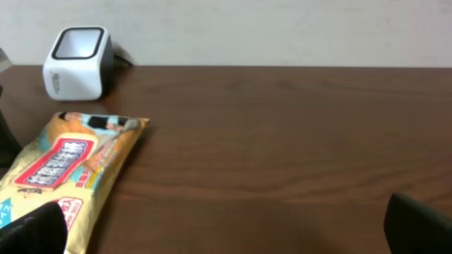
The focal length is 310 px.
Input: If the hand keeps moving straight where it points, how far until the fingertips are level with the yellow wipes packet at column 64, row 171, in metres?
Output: 0.177 metres
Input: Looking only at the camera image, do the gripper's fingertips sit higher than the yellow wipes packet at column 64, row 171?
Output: no
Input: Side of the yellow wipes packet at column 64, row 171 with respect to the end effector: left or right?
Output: left
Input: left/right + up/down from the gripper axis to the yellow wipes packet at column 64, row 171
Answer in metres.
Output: left 0.150 metres, down 0.104 metres
